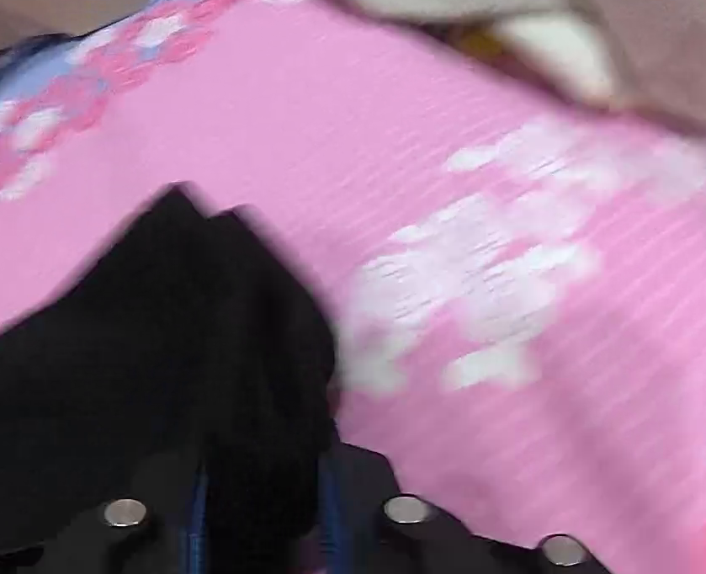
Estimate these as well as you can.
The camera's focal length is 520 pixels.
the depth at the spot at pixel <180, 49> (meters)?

The depth is 0.251 meters.

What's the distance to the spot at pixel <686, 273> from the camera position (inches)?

Somewhere near 4.3 inches.

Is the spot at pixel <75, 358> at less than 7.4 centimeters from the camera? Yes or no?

No

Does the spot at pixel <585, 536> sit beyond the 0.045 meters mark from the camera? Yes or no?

Yes

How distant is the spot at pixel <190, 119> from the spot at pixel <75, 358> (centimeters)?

Roughly 11.5 centimeters.

